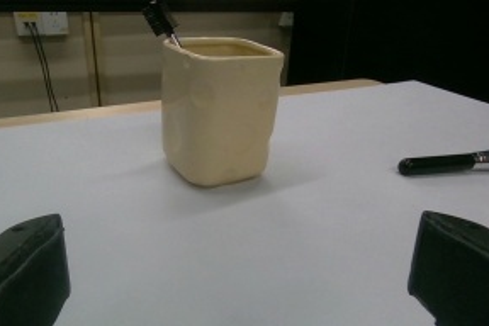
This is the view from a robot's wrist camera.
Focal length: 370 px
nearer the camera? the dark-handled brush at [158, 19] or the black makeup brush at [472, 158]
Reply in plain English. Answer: The dark-handled brush at [158, 19] and the black makeup brush at [472, 158] differ in depth, and the closer of them is the dark-handled brush.
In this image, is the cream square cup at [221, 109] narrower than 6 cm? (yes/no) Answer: No
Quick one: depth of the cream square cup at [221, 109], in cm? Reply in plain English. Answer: The distance between the lens and the cream square cup at [221, 109] is 27.7 cm.
